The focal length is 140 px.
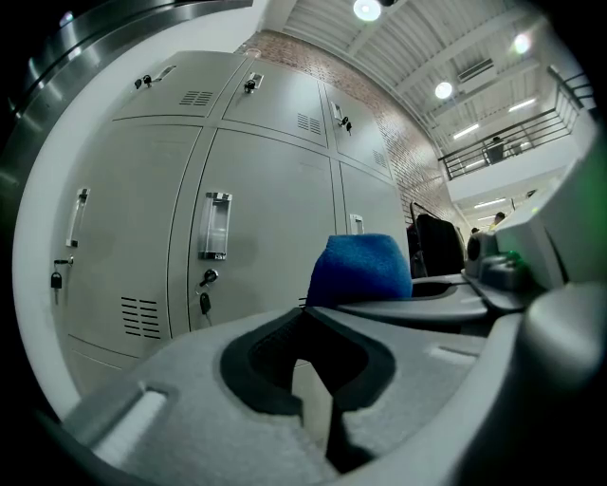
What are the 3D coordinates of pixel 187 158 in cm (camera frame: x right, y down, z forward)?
(-20.2, -14.3, 18.8)

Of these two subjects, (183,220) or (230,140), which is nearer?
(183,220)

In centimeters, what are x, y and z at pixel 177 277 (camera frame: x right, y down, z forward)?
(-18.1, 5.3, 16.4)

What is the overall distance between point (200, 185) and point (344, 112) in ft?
1.791

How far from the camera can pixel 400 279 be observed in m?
0.094

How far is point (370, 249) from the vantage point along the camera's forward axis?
0.364 feet

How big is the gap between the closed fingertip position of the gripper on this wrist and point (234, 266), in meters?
0.147

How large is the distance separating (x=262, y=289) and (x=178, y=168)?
9.84 inches

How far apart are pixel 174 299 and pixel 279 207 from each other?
0.732 feet

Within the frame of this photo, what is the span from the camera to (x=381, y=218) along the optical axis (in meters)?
0.372

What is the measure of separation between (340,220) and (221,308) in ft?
0.904

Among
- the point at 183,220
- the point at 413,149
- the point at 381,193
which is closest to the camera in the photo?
the point at 183,220

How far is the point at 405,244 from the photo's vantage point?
0.410 m

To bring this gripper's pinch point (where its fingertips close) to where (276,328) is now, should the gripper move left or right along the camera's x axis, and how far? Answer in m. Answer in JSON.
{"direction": "left", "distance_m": 0.023}

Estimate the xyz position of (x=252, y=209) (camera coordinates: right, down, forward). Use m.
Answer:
(-0.085, -0.053, 0.228)

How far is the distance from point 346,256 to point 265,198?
0.187 meters

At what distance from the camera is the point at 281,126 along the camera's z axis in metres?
0.281

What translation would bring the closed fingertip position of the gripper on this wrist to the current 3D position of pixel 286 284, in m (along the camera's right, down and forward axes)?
(-0.036, 0.020, 0.124)

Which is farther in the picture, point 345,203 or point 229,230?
point 345,203

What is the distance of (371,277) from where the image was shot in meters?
0.098

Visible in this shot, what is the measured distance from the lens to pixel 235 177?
0.223m

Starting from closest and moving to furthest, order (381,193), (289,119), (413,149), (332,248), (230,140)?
(332,248) → (230,140) → (289,119) → (381,193) → (413,149)

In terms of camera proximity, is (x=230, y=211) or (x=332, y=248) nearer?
(x=332, y=248)

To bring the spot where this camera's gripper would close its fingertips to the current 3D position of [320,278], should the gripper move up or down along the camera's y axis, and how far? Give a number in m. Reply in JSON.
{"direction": "up", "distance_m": 0.023}

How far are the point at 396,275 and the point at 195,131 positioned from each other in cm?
38.1

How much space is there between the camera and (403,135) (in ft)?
6.070

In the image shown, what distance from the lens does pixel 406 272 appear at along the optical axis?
98 millimetres
